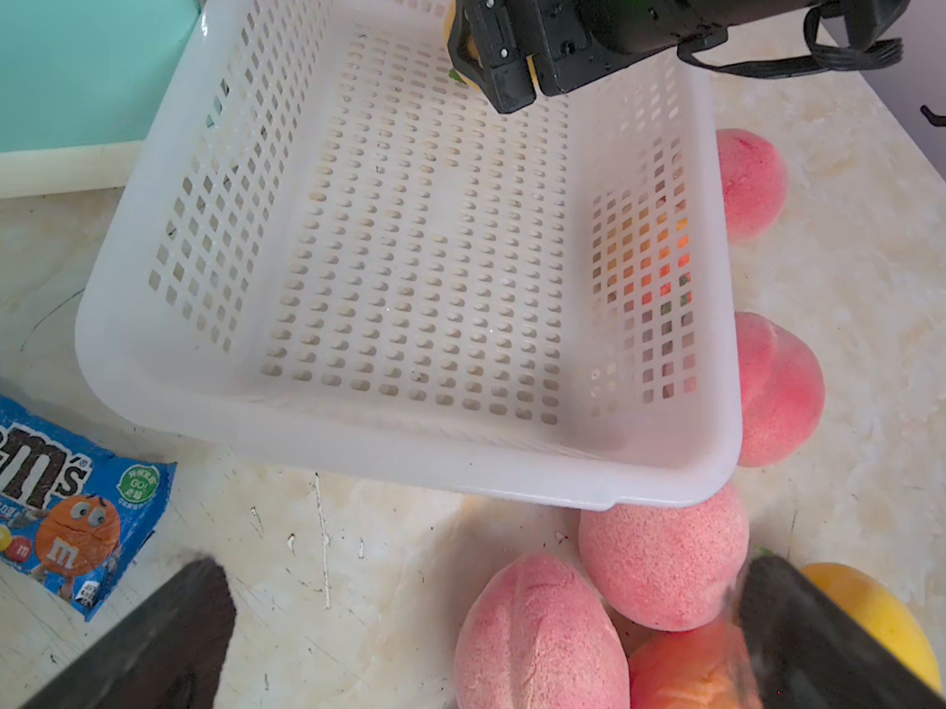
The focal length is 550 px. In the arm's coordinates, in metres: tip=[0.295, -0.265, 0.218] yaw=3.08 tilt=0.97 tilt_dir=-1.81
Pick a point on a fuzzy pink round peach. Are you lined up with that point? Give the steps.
Fuzzy pink round peach: pixel (542, 660)
Spot straight below the gripper: (376, 588)
Error right in the image ≈ 0.061 m
Error up in the image ≈ -0.023 m
Image right, in the arm's axes = (cos(yaw), sin(yaw)) = (cos(3.08), sin(3.08)) = (-0.998, 0.062)
Image up, in the arm's axes = (-sin(yaw), cos(yaw)) = (-0.062, -0.998)
Move = error right × image right + error up × image up = 0.061 × (-0.998, 0.062) + (-0.023) × (-0.062, -0.998) = (-0.059, 0.027) m
Target = tip + move = (0.295, -0.265) + (-0.059, 0.027) = (0.236, -0.238) m
Distance to move = √((-0.059)² + 0.027²) = 0.065 m
Lined up (within 0.02 m)? 0.065 ≥ 0.02, so no
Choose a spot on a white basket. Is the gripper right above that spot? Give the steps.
White basket: pixel (394, 281)
Spot straight below the gripper: (376, 588)
Error right in the image ≈ -0.004 m
Error up in the image ≈ 0.152 m
Image right, in the arm's axes = (cos(yaw), sin(yaw)) = (cos(3.08), sin(3.08)) = (-0.998, 0.062)
Image up, in the arm's axes = (-sin(yaw), cos(yaw)) = (-0.062, -0.998)
Move = error right × image right + error up × image up = -0.004 × (-0.998, 0.062) + 0.152 × (-0.062, -0.998) = (-0.005, -0.152) m
Target = tip + move = (0.295, -0.265) + (-0.005, -0.152) = (0.290, -0.417) m
Distance to move = √((-0.005)² + (-0.152)²) = 0.152 m
Lined up (within 0.02 m)? 0.152 ≥ 0.02, so no
